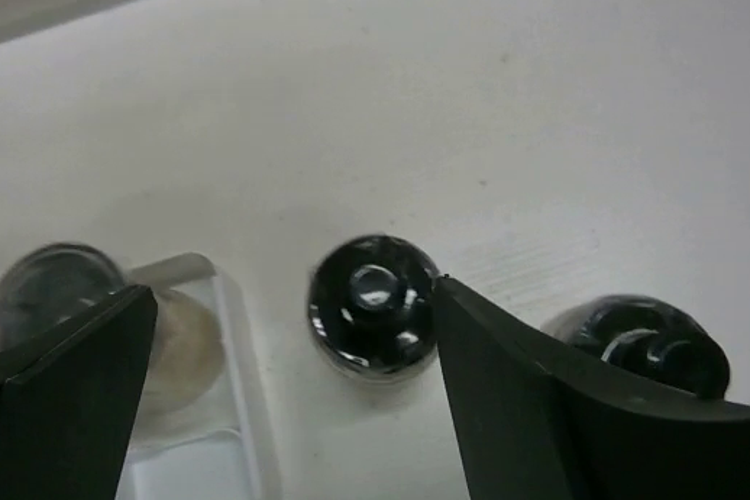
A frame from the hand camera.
From the hand's current position, the dark round cap at (371, 287) is to the right.
